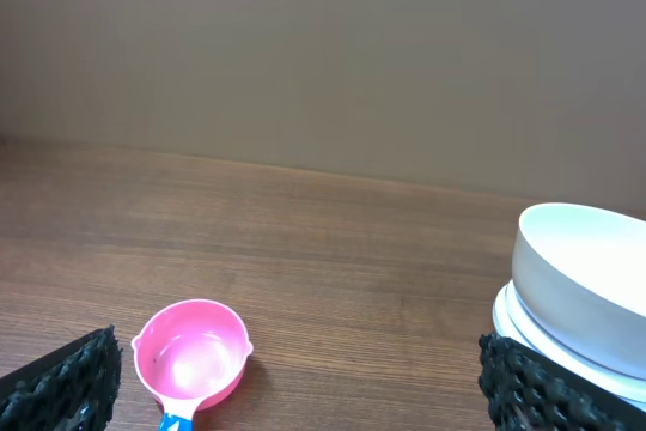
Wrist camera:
The fingertips would draw level with the white bowl at (602, 265) after a forward move of 23.5 centimeters.
In the left-right direction, the white bowl at (602, 265) is displaced from the claw by 27.5 centimeters to the right.
